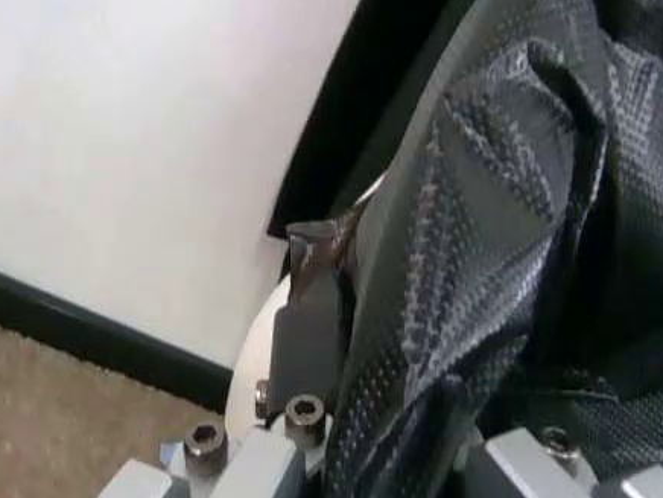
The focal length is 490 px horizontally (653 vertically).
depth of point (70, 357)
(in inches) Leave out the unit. 18.9
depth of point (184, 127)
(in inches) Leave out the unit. 15.2
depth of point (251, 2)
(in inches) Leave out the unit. 13.6
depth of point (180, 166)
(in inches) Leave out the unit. 15.8
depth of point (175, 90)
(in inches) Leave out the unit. 14.6
